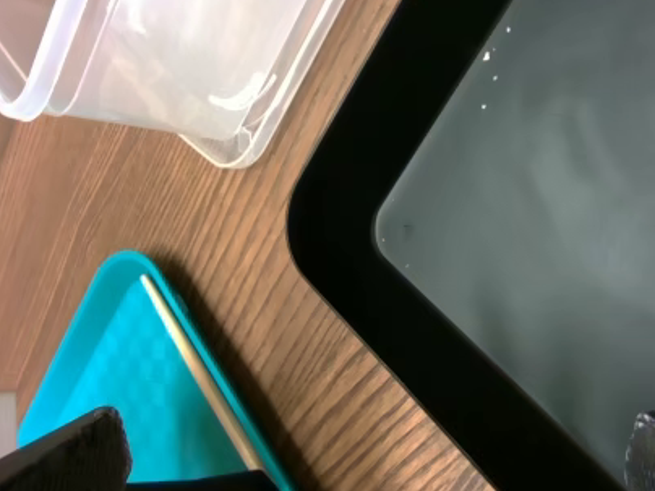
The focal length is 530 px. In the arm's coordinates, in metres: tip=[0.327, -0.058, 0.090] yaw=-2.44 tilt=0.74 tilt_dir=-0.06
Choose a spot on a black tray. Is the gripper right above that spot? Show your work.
Black tray: at (539, 469)
Going straight down, the gripper lands at: (539, 362)
Gap right in the picture ≈ 0.005 m
Gap up in the picture ≈ -0.029 m
Picture right, in the arm's axes = (cos(yaw), sin(yaw)) = (cos(-2.44), sin(-2.44)) = (-0.764, -0.645)
Picture up, in the arm's axes = (-sin(yaw), cos(yaw)) = (0.645, -0.764)
Move = gap right × picture right + gap up × picture up = 0.005 × (-0.764, -0.645) + (-0.029) × (0.645, -0.764) = (-0.023, 0.019) m
Goal = tip + move = (0.327, -0.058) + (-0.023, 0.019) = (0.304, -0.039) m
Length of the move = √((-0.023)² + 0.019²) = 0.030 m
Lined up (within 0.02 m)? 0.030 ≥ 0.02, so no
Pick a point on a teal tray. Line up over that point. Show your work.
Teal tray: at (117, 368)
Going straight down, the gripper lands at: (539, 362)
Gap right in the picture ≈ -0.262 m
Gap up in the picture ≈ -0.029 m
Picture right, in the arm's axes = (cos(yaw), sin(yaw)) = (cos(-2.44), sin(-2.44)) = (-0.764, -0.645)
Picture up, in the arm's axes = (-sin(yaw), cos(yaw)) = (0.645, -0.764)
Move = gap right × picture right + gap up × picture up = -0.262 × (-0.764, -0.645) + (-0.029) × (0.645, -0.764) = (0.181, 0.191) m
Goal = tip + move = (0.327, -0.058) + (0.181, 0.191) = (0.508, 0.133) m
Length of the move = √(0.181² + 0.191²) = 0.263 m
Lined up before the move (within 0.02 m)? 0.263 ≥ 0.02, so no
